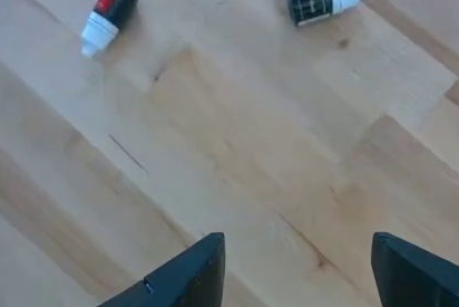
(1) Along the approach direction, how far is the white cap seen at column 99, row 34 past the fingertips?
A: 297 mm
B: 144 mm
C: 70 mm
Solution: B
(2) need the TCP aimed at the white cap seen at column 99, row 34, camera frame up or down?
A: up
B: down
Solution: A
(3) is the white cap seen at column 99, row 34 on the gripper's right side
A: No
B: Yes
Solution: A
